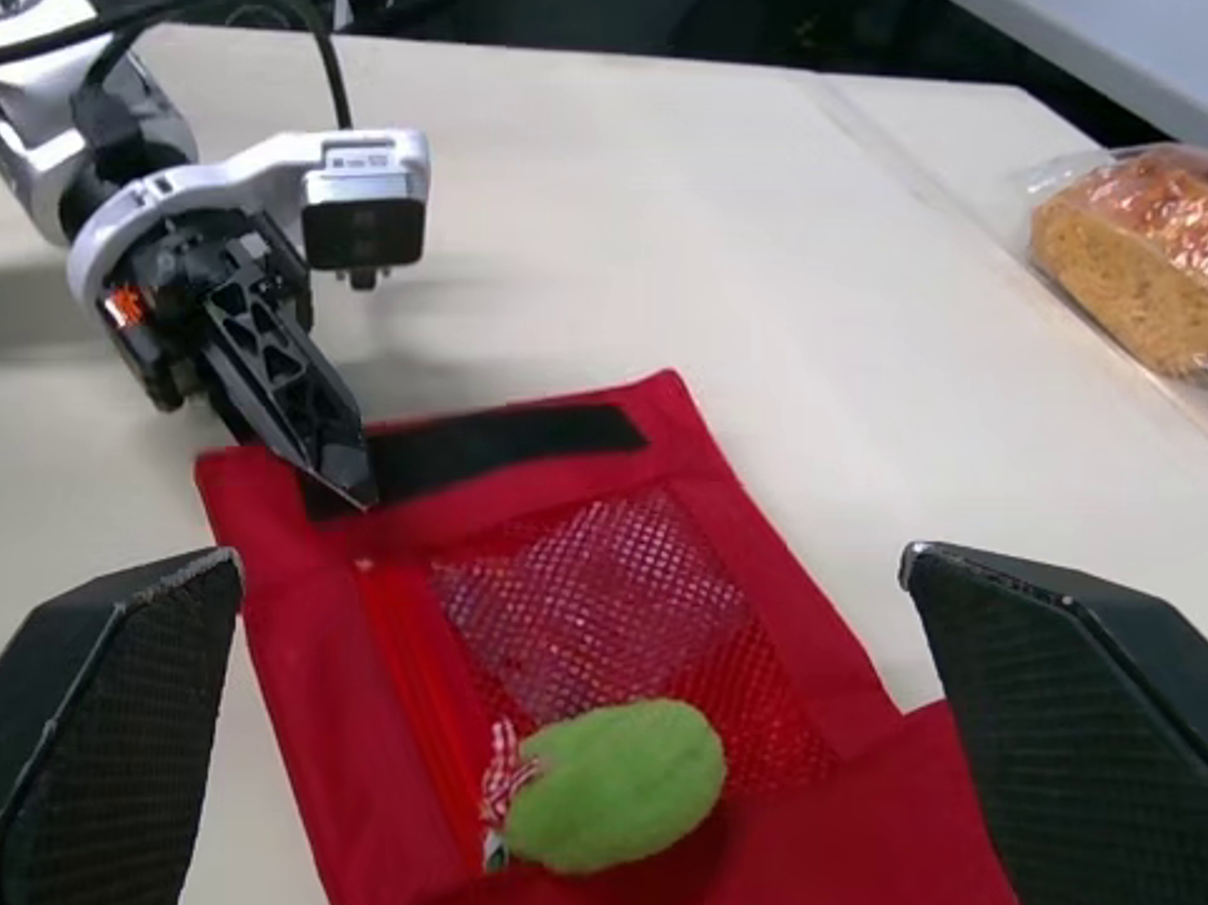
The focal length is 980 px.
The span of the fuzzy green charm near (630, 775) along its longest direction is 53 mm.
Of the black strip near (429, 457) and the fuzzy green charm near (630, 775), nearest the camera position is the fuzzy green charm.
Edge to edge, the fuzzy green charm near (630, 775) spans 36 mm.
